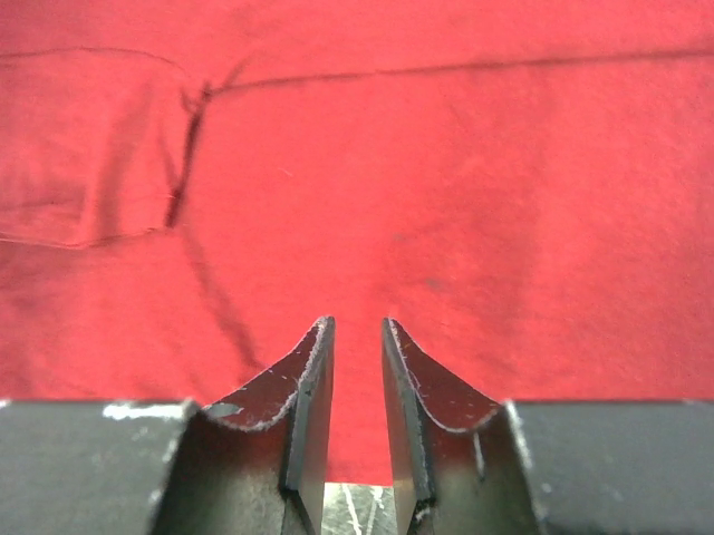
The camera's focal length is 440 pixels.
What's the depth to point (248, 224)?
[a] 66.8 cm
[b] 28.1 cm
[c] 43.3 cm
b

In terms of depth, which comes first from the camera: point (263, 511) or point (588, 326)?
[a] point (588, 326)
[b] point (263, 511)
b

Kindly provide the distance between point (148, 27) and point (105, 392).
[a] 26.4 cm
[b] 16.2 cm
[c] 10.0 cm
a

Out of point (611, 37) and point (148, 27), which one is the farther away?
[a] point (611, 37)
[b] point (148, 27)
b

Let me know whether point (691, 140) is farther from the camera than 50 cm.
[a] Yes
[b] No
b

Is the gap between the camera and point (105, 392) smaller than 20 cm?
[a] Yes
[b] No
b

